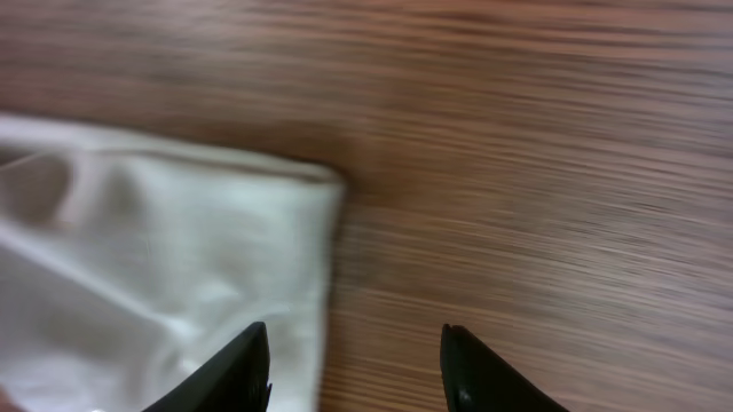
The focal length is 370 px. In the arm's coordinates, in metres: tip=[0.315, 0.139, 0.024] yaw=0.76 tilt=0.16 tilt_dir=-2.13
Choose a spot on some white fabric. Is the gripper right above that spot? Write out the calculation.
White fabric: at (166, 232)
Where the gripper would land: (379, 260)
Offset right in the picture ≈ -0.077 m
Offset up in the picture ≈ 0.004 m
Picture right, in the arm's axes = (cos(yaw), sin(yaw)) = (cos(0.76), sin(0.76)) = (0.725, 0.689)
Picture up, in the arm's axes = (-sin(yaw), cos(yaw)) = (-0.689, 0.725)
Move = offset right × picture right + offset up × picture up = -0.077 × (0.725, 0.689) + 0.004 × (-0.689, 0.725) = (-0.059, -0.050) m
New position = tip + move = (0.315, 0.139) + (-0.059, -0.050) = (0.256, 0.089) m
Length of the move = √((-0.059)² + (-0.050)²) = 0.077 m
Lined up (within 0.02 m)? 0.077 ≥ 0.02, so no
